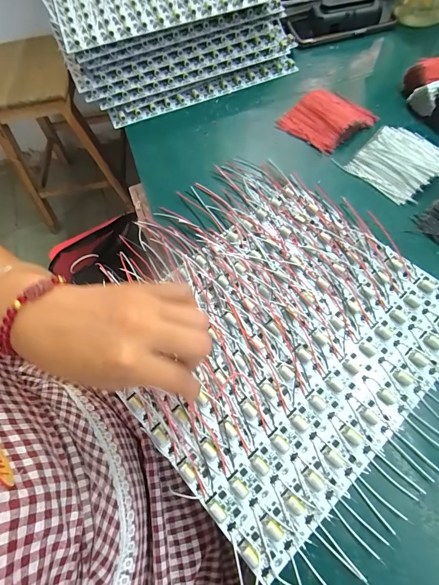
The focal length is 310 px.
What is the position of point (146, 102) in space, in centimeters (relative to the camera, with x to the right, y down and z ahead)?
(-10.5, -27.2, 46.8)

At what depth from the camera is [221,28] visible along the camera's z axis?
1.519 ft

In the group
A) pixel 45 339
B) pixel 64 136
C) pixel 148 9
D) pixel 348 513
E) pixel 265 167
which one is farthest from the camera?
pixel 64 136

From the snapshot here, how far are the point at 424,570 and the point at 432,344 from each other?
16.6 centimetres

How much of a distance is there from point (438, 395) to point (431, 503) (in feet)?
0.266

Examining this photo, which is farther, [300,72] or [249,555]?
[300,72]

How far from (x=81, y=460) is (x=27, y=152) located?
63.12 inches

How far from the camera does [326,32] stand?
518mm

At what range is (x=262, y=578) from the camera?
8.03 inches

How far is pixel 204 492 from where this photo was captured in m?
0.233

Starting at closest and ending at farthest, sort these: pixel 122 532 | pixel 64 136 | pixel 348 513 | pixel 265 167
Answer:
pixel 348 513, pixel 122 532, pixel 265 167, pixel 64 136

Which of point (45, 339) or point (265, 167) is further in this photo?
point (265, 167)

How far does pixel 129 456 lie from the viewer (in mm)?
325

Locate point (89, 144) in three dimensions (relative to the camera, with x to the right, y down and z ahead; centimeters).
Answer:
(-43.5, -49.3, 108.8)

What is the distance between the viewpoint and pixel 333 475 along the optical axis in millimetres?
230

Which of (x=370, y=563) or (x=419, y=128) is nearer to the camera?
(x=370, y=563)

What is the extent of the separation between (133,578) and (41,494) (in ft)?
0.506

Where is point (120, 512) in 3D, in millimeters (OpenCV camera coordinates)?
(-90, 201, 277)

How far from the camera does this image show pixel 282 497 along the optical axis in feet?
0.742

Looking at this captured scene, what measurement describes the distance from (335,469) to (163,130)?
0.464 m

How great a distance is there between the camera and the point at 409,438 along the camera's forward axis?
237 mm

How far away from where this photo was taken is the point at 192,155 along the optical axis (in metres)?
0.433

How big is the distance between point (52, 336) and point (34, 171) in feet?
5.337
